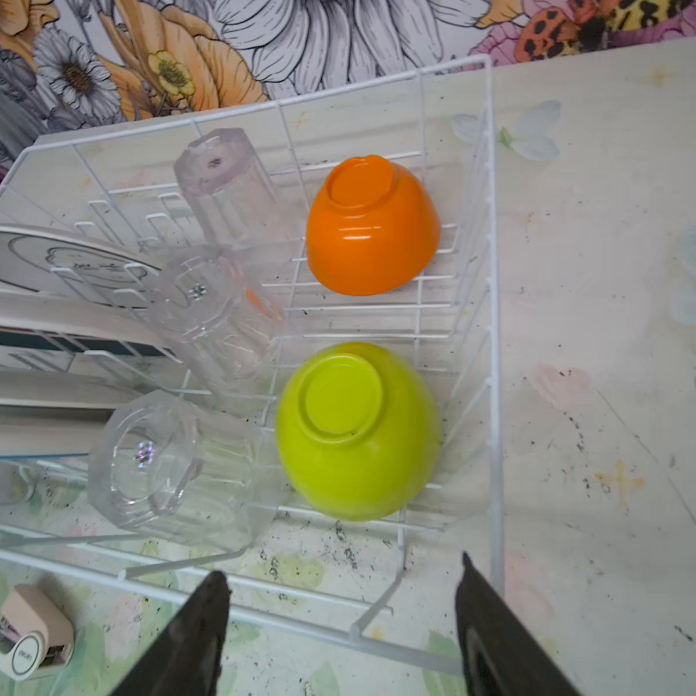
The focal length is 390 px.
Would 20cm of travel straight ahead put the fingertips further forward than the small pink-white stapler? Write 1 for yes and 0 for no.
1
Which lateral direction should the small pink-white stapler be displaced in so that it is horizontally centred in the frame, the camera remaining stationary?
right
If the robot picked up the lime-green bowl at (355, 434), which horizontal direction would it need to carry it to reach the small pink-white stapler?
left
To reach the orange bowl at (371, 229), does the small pink-white stapler need to go left or right, judging by the image?
right
Based on this camera view, which vertical direction (up or down) moves the gripper toward the small pink-white stapler?
down
To get the orange bowl at (371, 229) onto the small pink-white stapler, is the required image direction down or up?
down
